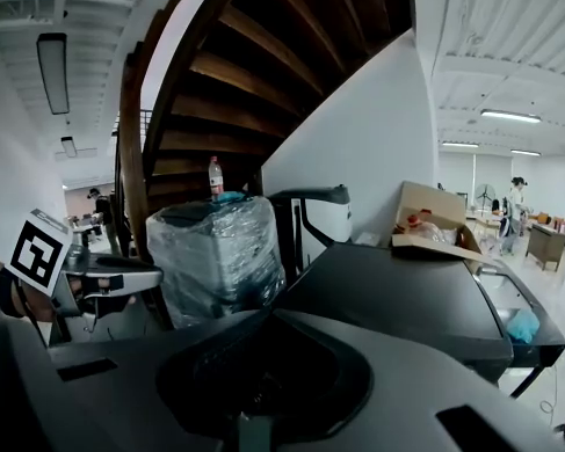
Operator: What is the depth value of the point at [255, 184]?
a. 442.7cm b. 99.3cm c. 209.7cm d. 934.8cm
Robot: c
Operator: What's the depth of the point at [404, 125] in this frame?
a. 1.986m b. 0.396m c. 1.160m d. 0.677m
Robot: c
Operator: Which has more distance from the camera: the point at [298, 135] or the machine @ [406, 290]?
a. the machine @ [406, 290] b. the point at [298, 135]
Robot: b
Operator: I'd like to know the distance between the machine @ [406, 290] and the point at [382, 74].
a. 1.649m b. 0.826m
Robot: a
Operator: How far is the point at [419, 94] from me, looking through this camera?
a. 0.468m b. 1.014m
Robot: b
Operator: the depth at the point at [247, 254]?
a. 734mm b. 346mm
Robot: a
